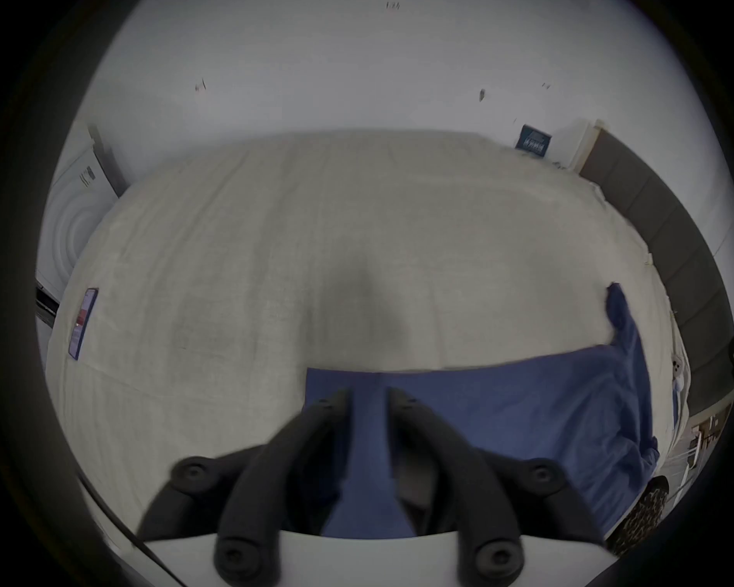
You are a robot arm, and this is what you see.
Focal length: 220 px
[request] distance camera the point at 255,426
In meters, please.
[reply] Depth: 0.162 meters.
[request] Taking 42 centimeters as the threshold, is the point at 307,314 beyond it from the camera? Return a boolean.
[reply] False
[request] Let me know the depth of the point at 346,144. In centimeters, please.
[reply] Approximately 46.7 centimeters.
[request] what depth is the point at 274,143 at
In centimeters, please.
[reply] Looks like 48.7 centimeters.
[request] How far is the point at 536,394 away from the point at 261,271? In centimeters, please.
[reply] Straight line: 35.2 centimeters.
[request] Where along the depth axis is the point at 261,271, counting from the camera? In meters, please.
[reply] Somewhere near 0.248 meters.
